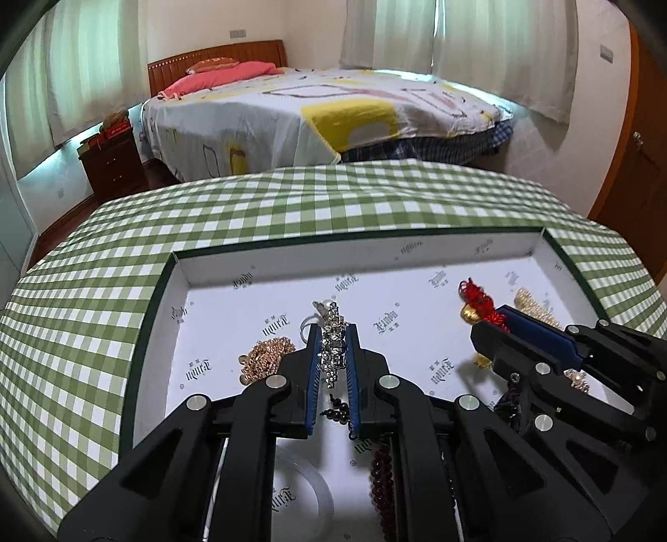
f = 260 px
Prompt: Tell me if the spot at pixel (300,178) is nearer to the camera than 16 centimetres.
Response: No.

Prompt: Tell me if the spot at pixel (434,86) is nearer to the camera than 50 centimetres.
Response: No.

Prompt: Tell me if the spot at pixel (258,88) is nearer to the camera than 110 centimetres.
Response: Yes.

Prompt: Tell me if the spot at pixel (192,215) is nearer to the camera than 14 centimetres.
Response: No.

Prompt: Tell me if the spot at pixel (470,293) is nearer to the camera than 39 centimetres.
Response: Yes.

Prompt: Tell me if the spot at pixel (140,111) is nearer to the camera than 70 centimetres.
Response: No.

